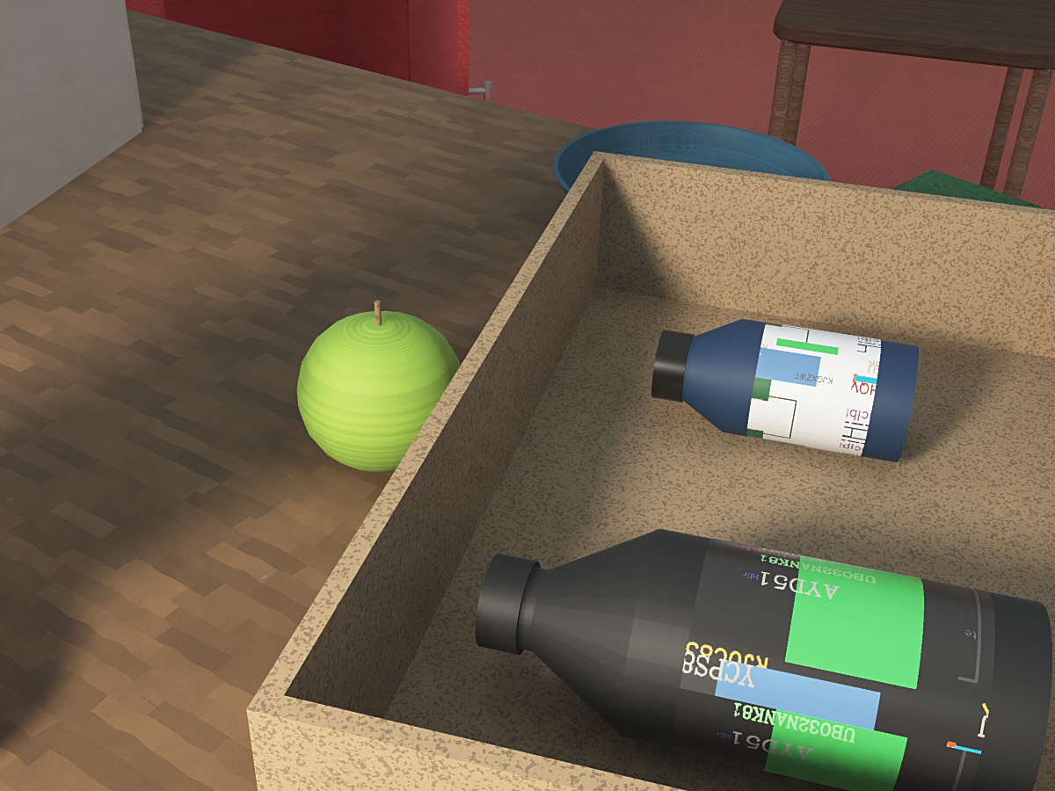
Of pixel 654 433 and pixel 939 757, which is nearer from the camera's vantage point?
pixel 939 757

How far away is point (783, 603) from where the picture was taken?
34.9 centimetres

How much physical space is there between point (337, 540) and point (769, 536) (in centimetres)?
16.6

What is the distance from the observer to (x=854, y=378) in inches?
19.32

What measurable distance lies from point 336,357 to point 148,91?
494 mm

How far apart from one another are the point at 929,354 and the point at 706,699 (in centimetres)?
30.3

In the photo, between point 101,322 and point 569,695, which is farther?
point 101,322

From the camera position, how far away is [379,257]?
66.9cm

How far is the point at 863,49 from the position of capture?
1.892 m

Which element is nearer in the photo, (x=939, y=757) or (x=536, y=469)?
(x=939, y=757)

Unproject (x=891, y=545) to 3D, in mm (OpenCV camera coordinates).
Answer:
(140, 57, 471)

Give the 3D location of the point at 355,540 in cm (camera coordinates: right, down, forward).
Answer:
(-5.0, 4.2, 35.4)

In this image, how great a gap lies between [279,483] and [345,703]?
16.3cm

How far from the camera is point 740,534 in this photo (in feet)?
1.555

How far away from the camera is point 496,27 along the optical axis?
3407mm

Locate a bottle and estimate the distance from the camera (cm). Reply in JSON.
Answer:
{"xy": [793, 385], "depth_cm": 49.5}

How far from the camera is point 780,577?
35.6cm

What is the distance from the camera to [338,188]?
2.447ft
